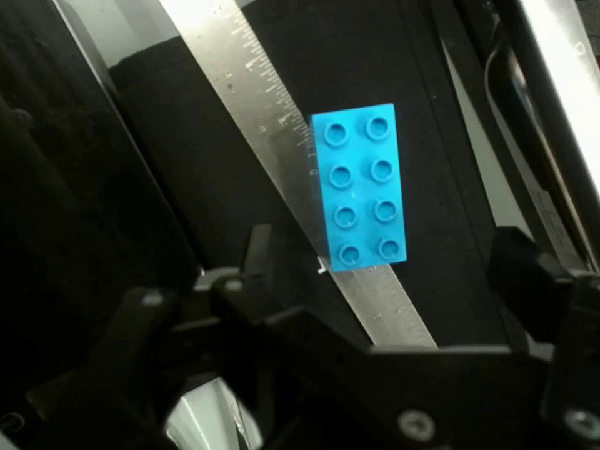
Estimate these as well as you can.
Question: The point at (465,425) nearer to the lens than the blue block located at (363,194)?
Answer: yes

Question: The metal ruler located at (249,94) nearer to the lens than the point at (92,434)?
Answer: no

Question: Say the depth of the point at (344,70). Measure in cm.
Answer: 19.5 centimeters

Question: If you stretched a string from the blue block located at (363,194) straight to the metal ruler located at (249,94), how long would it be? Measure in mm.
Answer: 63 millimeters

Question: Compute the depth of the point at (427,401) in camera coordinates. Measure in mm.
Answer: 72 millimeters

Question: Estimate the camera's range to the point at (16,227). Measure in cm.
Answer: 19.6 centimeters

